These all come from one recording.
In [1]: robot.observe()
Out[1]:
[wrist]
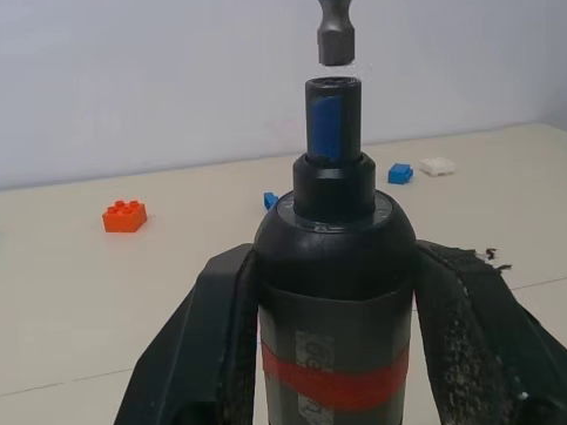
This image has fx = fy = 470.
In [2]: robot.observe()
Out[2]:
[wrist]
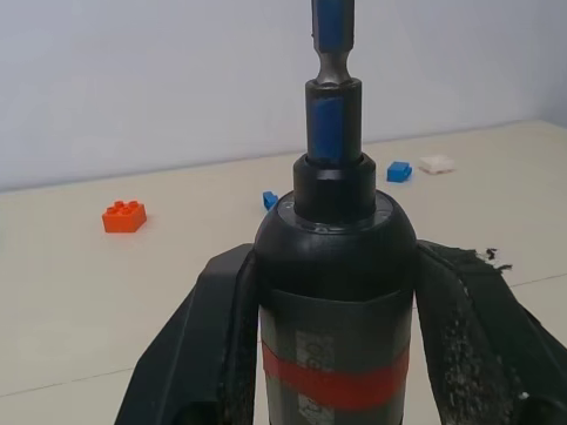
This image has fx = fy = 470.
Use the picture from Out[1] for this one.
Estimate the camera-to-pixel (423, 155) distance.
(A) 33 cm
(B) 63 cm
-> (B)
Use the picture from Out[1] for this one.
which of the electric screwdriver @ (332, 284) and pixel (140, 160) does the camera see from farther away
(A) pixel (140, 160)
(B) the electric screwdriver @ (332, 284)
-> (A)
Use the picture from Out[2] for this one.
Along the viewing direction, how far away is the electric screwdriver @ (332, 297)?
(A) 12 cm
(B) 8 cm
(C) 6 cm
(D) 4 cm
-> (B)
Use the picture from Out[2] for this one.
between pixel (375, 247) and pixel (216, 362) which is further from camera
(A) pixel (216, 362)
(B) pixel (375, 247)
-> (B)
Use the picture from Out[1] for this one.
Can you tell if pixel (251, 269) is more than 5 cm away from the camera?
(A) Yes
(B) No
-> (A)
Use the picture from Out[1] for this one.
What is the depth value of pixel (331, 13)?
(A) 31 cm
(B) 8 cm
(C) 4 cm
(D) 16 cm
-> (B)
